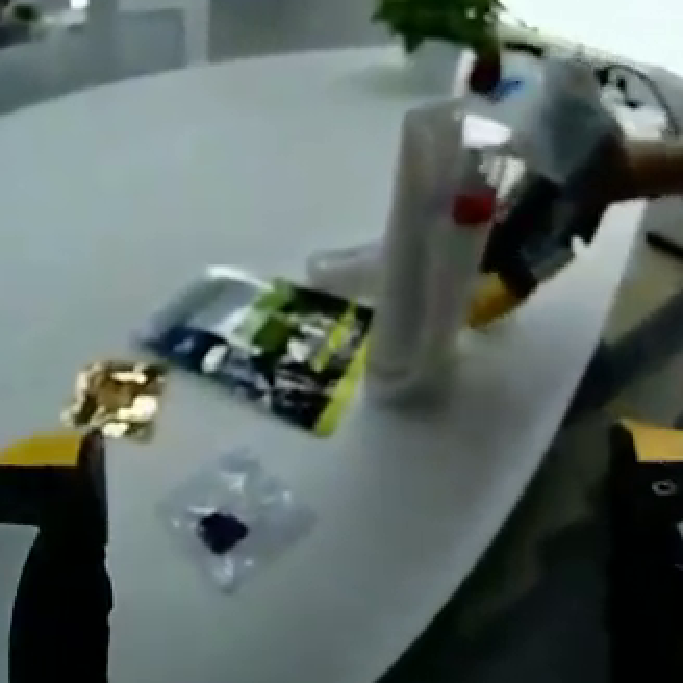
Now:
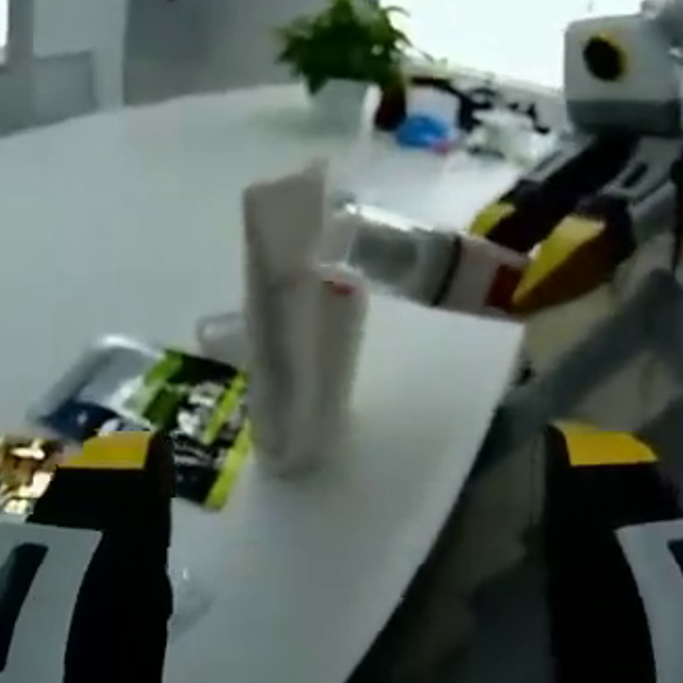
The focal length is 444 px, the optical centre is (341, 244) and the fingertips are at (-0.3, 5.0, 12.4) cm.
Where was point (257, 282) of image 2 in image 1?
[405, 208]
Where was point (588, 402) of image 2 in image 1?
[682, 354]
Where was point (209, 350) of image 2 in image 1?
[320, 284]
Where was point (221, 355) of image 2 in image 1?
[333, 288]
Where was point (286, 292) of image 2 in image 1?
[431, 217]
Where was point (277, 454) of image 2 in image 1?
[395, 381]
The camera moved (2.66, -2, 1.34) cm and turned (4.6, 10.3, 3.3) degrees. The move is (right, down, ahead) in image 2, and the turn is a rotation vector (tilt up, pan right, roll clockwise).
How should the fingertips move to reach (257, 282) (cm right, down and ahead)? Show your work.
In image 1: (405, 208)
Lens distortion: small
Corrected for the turn = (405, 208) rotated by (-4.6, -10.3, -3.3) degrees = (324, 243)
Disparity in x = 324 - 257 = 67 px
Pixels from centre = 324 - 341 = -17 px
Depth = (focal length * move right - pixels from centre * move ahead) / disparity = (444 * 2.66 - (-17) * 1.34) / 67 = (1181.04 - (-22.78)) / 67 = 1203.82 / 67 = 18.0 cm
Right of the camera = (x - centre x) * depth / focal length = (257 - 341) * 18.0 / 444 = -3.4 cm
Down from the camera = (y - centre y) * depth / focal length = (282 - 244) * 18.0 / 444 = 1.5 cm
From the fingertips = (right, down, depth) - fingertips = (-3.4, 1.5, 18.0) - (-0.3, 5.0, 12.4) = (-3.1, -3.5, 5.6) cm
Is that point where the fingertips would close? no
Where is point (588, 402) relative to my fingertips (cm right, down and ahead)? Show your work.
In image 1: (682, 354)
Lens distortion: too large to triangulate
Depth ~ 25.1 cm
Right of the camera ~ 16.6 cm
Down from the camera ~ 10.6 cm
From the fingertips = (right, down, depth) - fingertips = (16.6, 10.6, 25.1) - (-0.3, 5.0, 12.4) = (16.9, 5.6, 12.7) cm
Is that point where the fingertips would close? no
